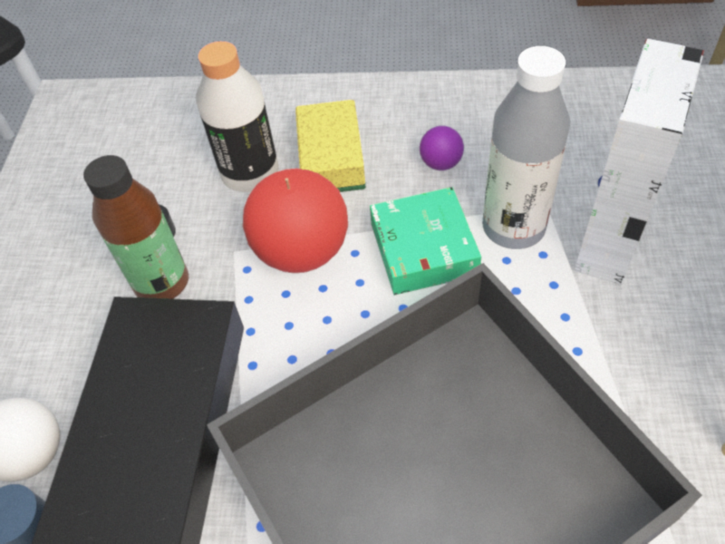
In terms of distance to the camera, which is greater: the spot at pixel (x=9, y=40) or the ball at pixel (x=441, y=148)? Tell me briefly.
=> The spot at pixel (x=9, y=40) is further away.
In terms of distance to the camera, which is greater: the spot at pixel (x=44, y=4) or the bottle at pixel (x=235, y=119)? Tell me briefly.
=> The spot at pixel (x=44, y=4) is further away.
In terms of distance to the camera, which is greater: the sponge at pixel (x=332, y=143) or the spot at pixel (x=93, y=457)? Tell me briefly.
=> The sponge at pixel (x=332, y=143) is further away.
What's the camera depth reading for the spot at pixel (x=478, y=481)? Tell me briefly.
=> 48.9 cm, roughly.
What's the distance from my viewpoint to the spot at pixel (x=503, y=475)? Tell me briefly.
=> Maybe 49.1 cm.
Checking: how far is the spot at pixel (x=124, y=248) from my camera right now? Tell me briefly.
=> I'd say 53.5 cm.
